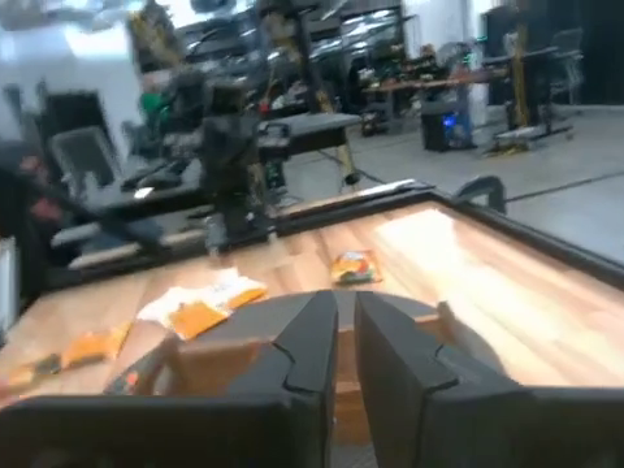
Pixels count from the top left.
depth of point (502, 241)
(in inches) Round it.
23 in from the camera.
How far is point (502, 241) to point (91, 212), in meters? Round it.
About 0.64 m apart.
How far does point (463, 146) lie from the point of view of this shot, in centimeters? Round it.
505 cm.
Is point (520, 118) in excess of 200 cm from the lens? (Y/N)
Y
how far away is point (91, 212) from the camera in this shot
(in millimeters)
692 mm from the camera.
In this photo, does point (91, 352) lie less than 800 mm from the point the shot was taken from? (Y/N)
Y
